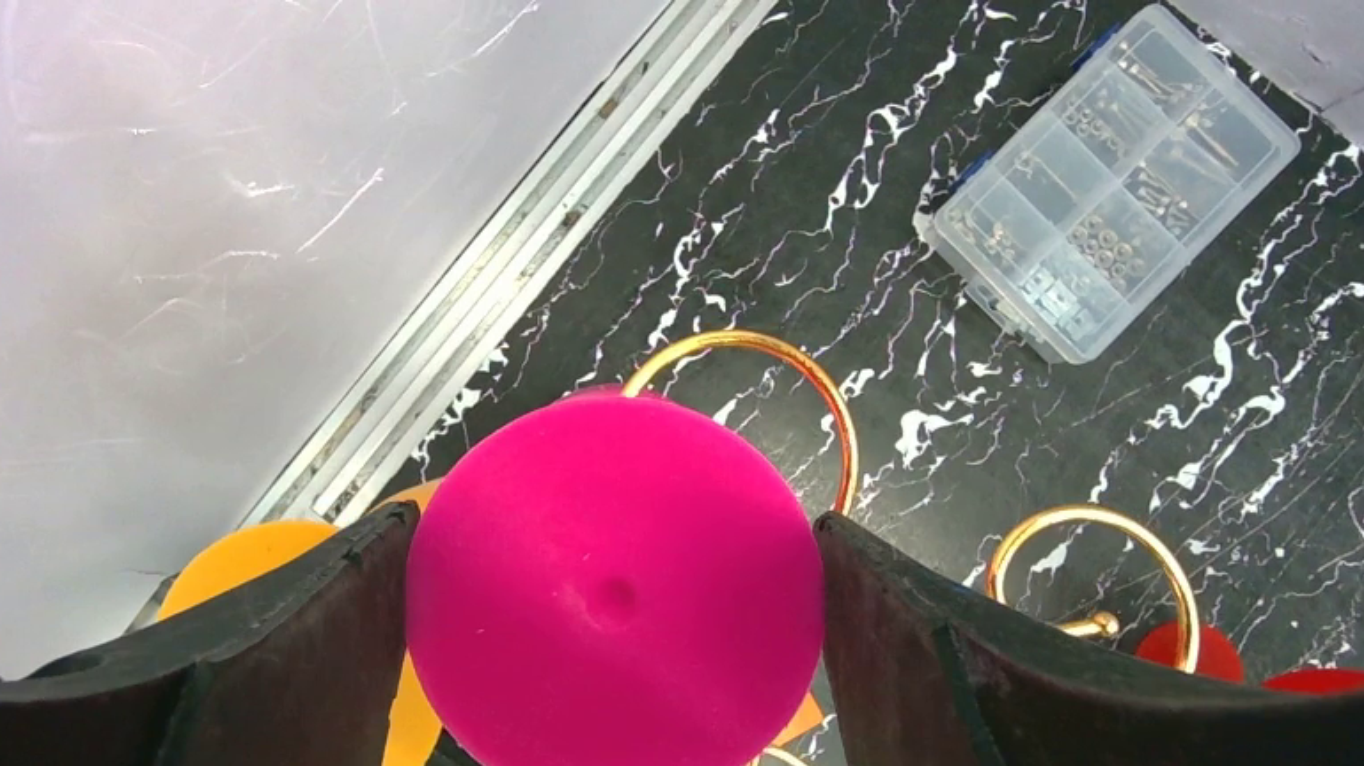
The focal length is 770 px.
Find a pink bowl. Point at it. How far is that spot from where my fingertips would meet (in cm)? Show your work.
Where the fingertips would meet: at (614, 524), depth ≈ 14.9 cm
Pink bowl: at (616, 577), depth ≈ 13.5 cm
Ahead = object depth - fingertip depth = 13.5 - 14.9 = -1.4 cm
Right of the fingertips ≈ 0.1 cm
Down from the fingertips ≈ 0.8 cm
Straight-line distance = sqrt(ahead^2 + right^2 + down^2) = sqrt((-1.4)^2 + 0.1^2 + 0.8^2) = 1.6 cm
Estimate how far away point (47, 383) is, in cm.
28.6
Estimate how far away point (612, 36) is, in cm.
51.2
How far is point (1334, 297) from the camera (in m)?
0.52
